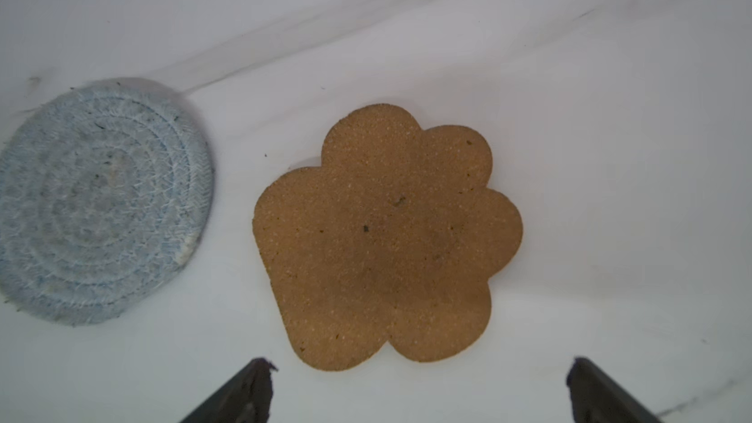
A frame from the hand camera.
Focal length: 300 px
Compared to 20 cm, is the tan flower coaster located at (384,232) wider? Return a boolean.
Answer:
False
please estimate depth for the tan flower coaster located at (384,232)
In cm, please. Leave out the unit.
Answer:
14.3
